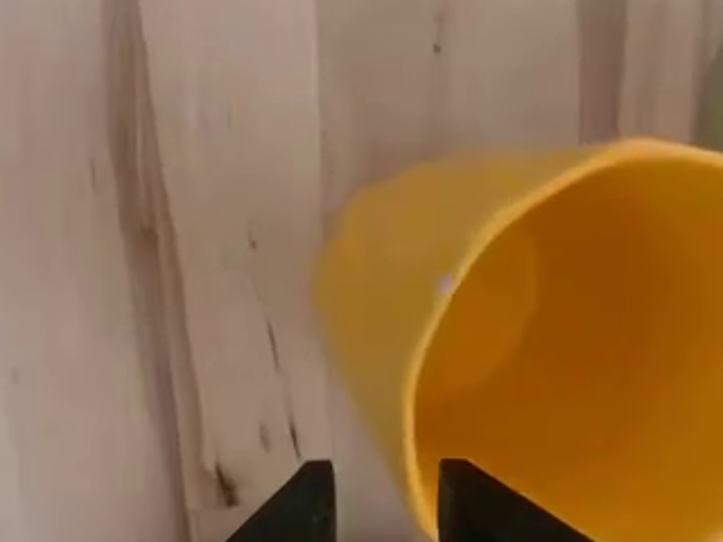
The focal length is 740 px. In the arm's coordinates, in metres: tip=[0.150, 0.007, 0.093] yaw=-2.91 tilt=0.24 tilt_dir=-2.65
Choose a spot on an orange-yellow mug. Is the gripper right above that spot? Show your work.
Orange-yellow mug: pixel (599, 346)
Going straight down, the gripper lands at: (266, 309)
Gap right in the image: about 0.082 m
Gap up in the image: about -0.004 m
Image right, in the arm's axes = (cos(yaw), sin(yaw)) = (cos(-2.91), sin(-2.91)) = (-0.973, -0.230)
Image up, in the arm's axes = (-sin(yaw), cos(yaw)) = (0.230, -0.973)
Move = gap right * image right + gap up * image up = 0.082 * (-0.973, -0.230) + (-0.004) * (0.230, -0.973) = (-0.081, -0.015) m
New position = tip + move = (0.150, 0.007) + (-0.081, -0.015) = (0.069, -0.008) m
Length of the move = sqrt((-0.081)^2 + (-0.015)^2) = 0.082 m
Lined up (within 0.02 m)? 0.082 >= 0.02, so no
